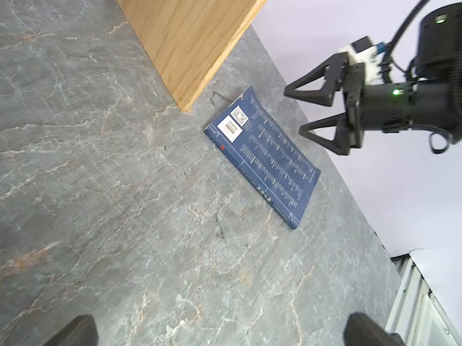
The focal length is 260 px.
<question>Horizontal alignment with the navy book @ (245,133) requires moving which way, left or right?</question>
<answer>right</answer>
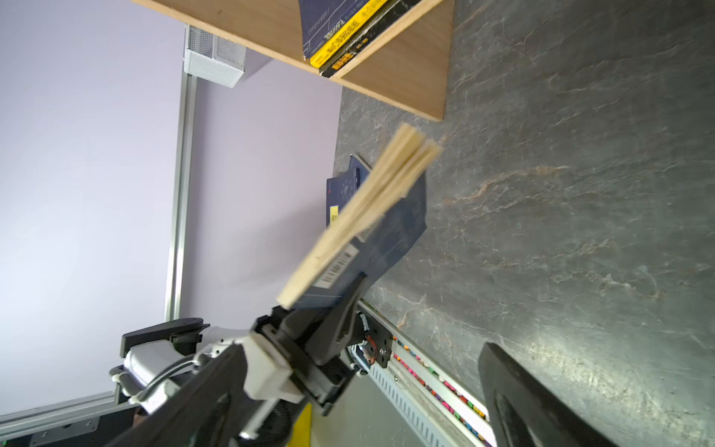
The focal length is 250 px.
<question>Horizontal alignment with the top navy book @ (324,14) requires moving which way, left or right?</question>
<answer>left</answer>
